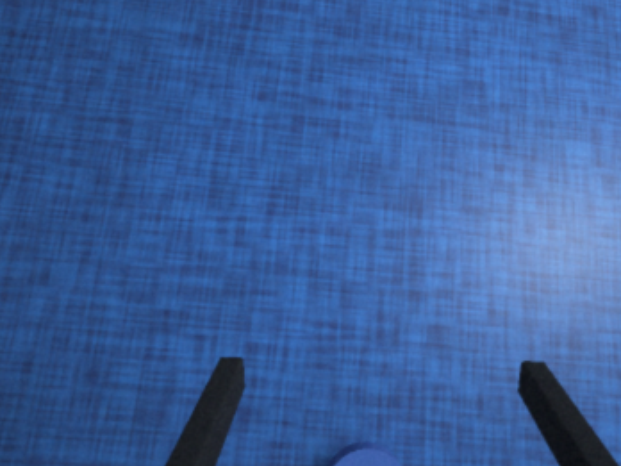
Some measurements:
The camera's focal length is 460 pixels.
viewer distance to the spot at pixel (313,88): 15.6 in
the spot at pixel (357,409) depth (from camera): 13.8 in
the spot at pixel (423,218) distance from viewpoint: 14.9 in
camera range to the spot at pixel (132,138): 15.2 in
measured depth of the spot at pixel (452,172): 15.2 in
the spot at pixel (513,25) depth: 16.2 in
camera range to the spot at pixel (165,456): 13.6 in
